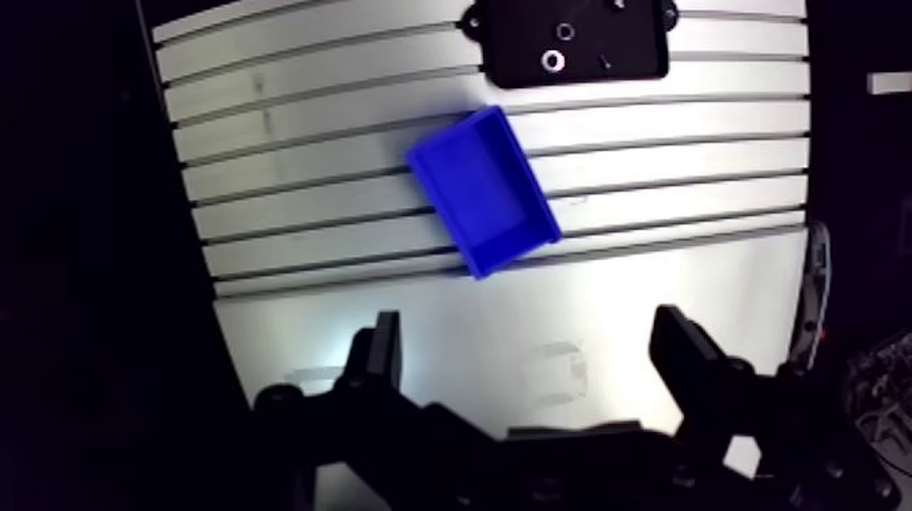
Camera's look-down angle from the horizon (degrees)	70°
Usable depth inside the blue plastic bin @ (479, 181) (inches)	2.7 inches
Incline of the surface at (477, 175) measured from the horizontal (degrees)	3°
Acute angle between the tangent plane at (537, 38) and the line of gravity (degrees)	89°
